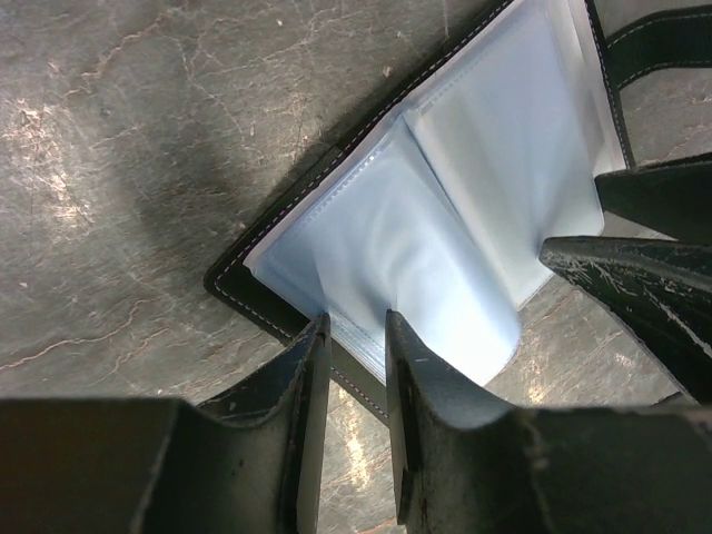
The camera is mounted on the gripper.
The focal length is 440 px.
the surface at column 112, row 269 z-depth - 0.121 metres
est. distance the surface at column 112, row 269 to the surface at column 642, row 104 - 0.206 metres
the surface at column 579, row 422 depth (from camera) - 0.033 metres
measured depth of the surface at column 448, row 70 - 0.131 metres
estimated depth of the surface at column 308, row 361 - 0.101 metres
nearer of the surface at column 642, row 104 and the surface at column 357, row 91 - The surface at column 357, row 91
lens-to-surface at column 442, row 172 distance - 0.144 metres
